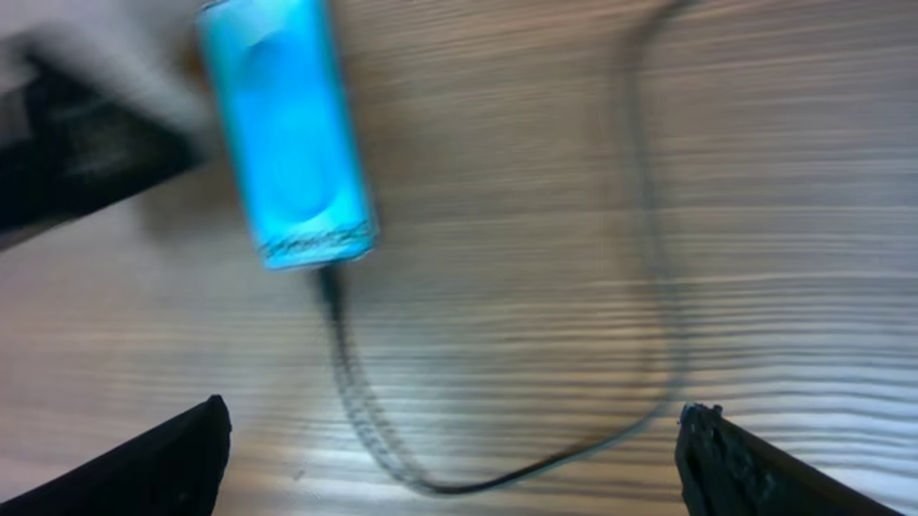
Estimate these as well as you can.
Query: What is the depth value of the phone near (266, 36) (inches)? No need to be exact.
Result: 9 in
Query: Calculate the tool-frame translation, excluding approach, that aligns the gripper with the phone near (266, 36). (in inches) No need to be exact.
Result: 4 in to the left, then 3 in up
